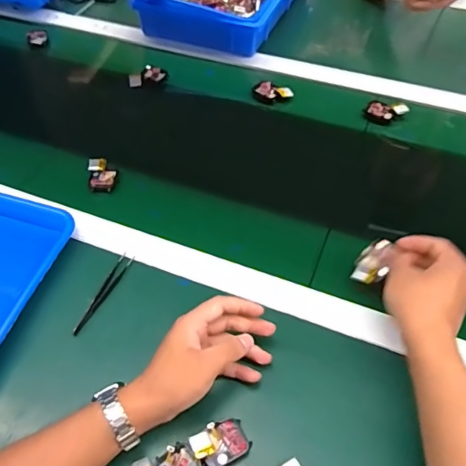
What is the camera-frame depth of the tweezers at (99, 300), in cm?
54.4
